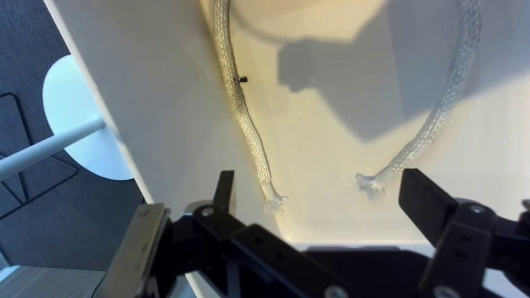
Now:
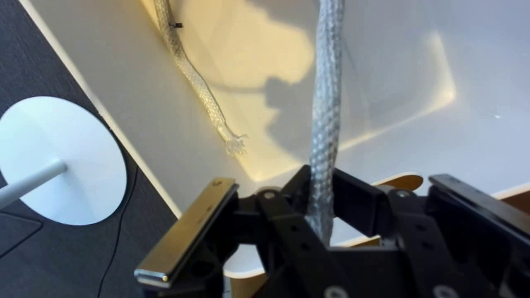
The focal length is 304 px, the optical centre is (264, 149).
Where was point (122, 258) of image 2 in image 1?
hidden
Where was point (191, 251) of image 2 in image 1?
on the gripper
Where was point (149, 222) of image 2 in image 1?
hidden
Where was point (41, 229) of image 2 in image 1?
[76, 174]
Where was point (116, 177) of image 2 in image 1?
hidden
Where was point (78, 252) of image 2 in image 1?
[106, 201]
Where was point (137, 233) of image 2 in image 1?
hidden
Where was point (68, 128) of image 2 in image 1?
hidden
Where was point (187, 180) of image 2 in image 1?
hidden
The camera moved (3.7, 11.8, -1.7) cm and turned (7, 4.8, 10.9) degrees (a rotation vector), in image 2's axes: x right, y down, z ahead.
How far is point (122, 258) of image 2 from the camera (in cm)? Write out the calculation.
Match in image 1: hidden, so can't triangulate
Depth by eye ≈ 142.1 cm
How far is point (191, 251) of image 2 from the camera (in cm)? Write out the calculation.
Match in image 1: it moves with the camera, so can't triangulate
Depth by eye ≈ 9.3 cm
